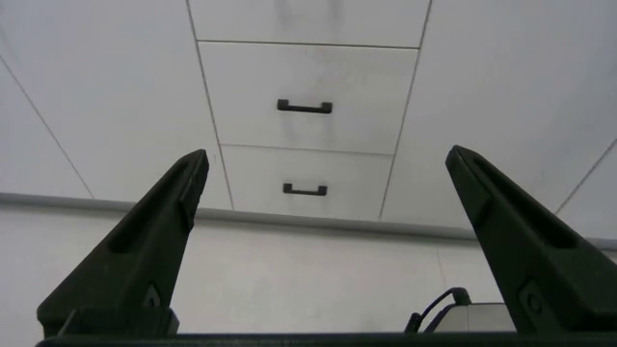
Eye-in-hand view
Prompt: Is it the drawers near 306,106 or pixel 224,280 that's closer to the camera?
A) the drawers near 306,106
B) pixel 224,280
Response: A) the drawers near 306,106

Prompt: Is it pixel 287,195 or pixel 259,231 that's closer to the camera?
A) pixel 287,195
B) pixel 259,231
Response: A) pixel 287,195

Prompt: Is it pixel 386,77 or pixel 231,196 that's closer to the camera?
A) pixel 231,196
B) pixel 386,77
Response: B) pixel 386,77

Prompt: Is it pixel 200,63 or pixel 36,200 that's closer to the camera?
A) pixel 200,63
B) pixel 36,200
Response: A) pixel 200,63

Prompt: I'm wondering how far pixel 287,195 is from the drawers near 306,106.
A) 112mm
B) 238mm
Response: B) 238mm

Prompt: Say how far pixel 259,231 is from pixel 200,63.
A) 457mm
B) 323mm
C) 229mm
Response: A) 457mm

